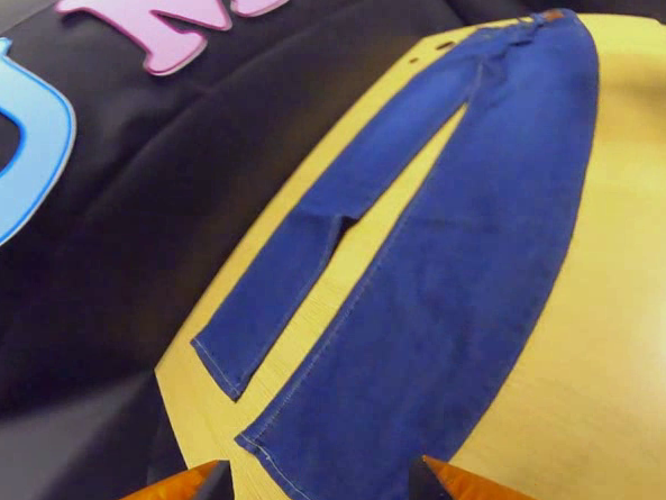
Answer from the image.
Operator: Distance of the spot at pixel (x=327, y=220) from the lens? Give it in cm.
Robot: approx. 47.6 centimeters
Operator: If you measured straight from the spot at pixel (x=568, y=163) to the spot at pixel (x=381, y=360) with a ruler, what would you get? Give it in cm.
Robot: approx. 27.8 centimeters
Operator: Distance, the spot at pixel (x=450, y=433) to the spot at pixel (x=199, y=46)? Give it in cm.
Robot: approx. 58.3 centimeters
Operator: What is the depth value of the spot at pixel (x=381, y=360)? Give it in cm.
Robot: approx. 28.9 centimeters
